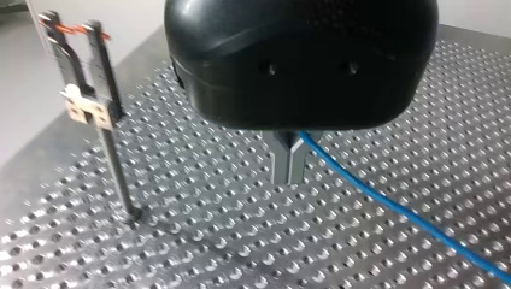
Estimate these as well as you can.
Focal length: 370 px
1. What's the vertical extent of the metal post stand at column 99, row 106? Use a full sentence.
The metal post stand at column 99, row 106 rises 168 millimetres from the tabletop.
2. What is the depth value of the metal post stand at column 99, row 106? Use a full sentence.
The distance between the lens and the metal post stand at column 99, row 106 is 214 millimetres.
